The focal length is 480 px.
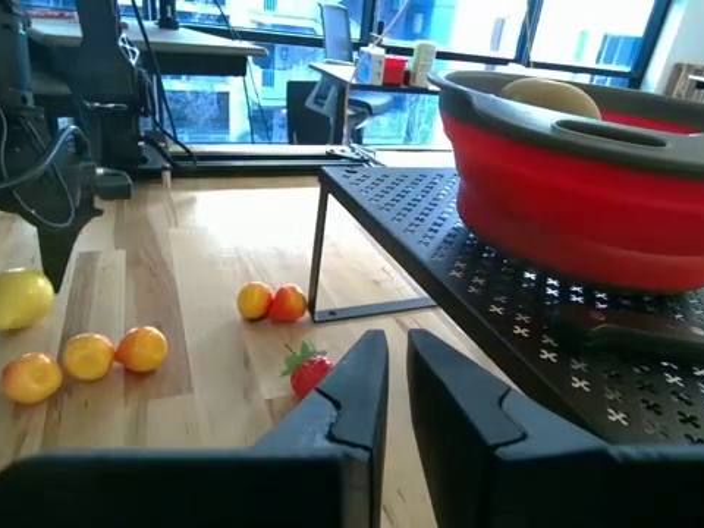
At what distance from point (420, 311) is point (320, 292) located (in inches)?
3.81

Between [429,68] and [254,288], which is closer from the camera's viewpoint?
[254,288]

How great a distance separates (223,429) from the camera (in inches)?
11.77

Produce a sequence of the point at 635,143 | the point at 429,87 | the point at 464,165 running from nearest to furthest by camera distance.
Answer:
the point at 635,143 → the point at 464,165 → the point at 429,87

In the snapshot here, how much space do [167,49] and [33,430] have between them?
934 millimetres

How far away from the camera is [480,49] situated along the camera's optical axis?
12.437 feet

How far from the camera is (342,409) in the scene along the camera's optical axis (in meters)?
0.067

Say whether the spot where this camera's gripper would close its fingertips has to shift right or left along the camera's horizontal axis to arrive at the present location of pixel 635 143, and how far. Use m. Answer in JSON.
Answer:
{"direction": "right", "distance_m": 0.085}

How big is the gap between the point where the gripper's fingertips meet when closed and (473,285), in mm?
115

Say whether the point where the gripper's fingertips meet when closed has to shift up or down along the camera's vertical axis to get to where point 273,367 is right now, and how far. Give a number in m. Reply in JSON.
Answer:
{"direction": "down", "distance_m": 0.059}

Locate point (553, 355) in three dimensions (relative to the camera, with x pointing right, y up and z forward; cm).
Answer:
(7.4, -3.4, 17.3)

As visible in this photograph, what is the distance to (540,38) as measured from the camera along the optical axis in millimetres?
3927

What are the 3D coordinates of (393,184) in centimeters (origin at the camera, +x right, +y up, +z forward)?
(3.0, 5.7, 33.8)

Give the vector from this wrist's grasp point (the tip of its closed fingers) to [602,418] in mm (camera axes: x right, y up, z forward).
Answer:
(67, -30, 38)

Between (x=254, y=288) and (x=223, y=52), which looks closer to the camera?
(x=254, y=288)

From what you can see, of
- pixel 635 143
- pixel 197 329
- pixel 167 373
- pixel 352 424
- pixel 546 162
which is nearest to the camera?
pixel 352 424

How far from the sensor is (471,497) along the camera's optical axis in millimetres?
66

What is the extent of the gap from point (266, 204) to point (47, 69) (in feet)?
2.100

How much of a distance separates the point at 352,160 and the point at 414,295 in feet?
1.372

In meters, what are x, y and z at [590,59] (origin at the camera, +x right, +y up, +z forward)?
(2.072, 1.780, 4.070)

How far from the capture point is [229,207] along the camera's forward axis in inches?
24.68

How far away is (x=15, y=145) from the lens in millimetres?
321

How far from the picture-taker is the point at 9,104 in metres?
0.317

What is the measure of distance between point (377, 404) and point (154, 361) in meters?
0.300

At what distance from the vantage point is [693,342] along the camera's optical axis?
0.169m

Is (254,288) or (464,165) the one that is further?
(254,288)

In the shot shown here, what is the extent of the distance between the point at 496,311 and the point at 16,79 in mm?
346
